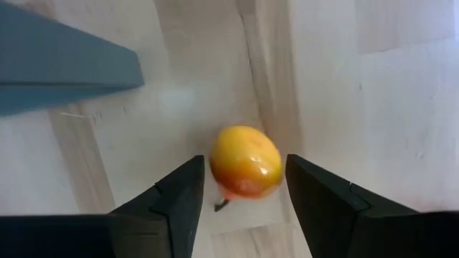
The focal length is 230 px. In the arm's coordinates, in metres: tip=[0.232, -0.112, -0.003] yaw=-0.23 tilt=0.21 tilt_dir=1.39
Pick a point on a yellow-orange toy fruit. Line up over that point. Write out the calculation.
Yellow-orange toy fruit: pixel (246, 161)
Going straight down, the gripper lands at: (251, 167)
Gap right in the image ~ -0.004 m
Gap up in the image ~ 0.007 m
Image right, in the arm's axes = (cos(yaw), sin(yaw)) = (cos(-0.23), sin(-0.23)) = (0.974, -0.228)
Image up, in the arm's axes = (-sin(yaw), cos(yaw)) = (0.228, 0.974)
Move = gap right * image right + gap up * image up = -0.004 * (0.974, -0.228) + 0.007 * (0.228, 0.974) = (-0.002, 0.008) m
Goal = tip + move = (0.232, -0.112) + (-0.002, 0.008) = (0.230, -0.104) m
Length of the move = sqrt((-0.002)**2 + 0.008**2) = 0.008 m
Already lined up (within 0.02 m)? 0.008 < 0.02, so yes
